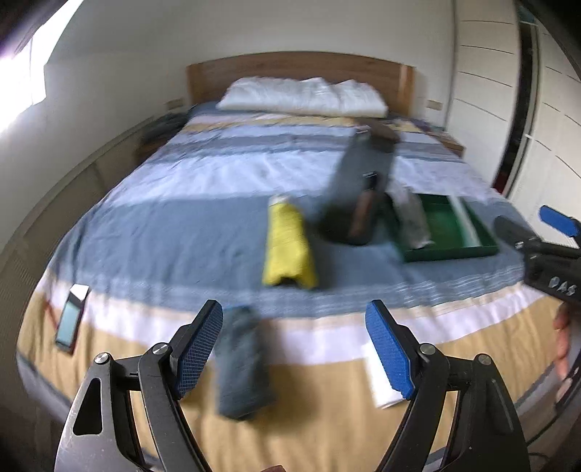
Estimate how far from the lens the grey cloth located at 410,218 is. Use a full sentence.
Answer:
The depth of the grey cloth located at 410,218 is 429 millimeters.
I need to know which is nearer the camera, the green tray located at 454,251 or the white pillow located at 305,96. Use a full sentence.
Answer:
In the comparison between the green tray located at 454,251 and the white pillow located at 305,96, the closer to the camera is the green tray.
I'm wondering how far the brown lid located at 381,133 is from the yellow roll located at 287,247. Use a full sentence.
Answer:
As the crow flies, the yellow roll located at 287,247 to the brown lid located at 381,133 is 231 millimeters.
hey which is further back, the grey-blue roll located at 242,363 or the yellow roll located at 287,247
Use a full sentence.
Answer:
Comparing the yellow roll located at 287,247 and the grey-blue roll located at 242,363, the more distant object is the yellow roll.
What's the straight distance from the grey-blue roll located at 242,363 over to the white pillow located at 305,96? Use a full sentence.
Answer:
A string stretched from the grey-blue roll located at 242,363 to the white pillow located at 305,96 would measure 1335 millimeters.
depth of the brown lid located at 381,133
Use a full sentence.
Answer:
The camera sees the brown lid located at 381,133 at a depth of 288 millimeters.
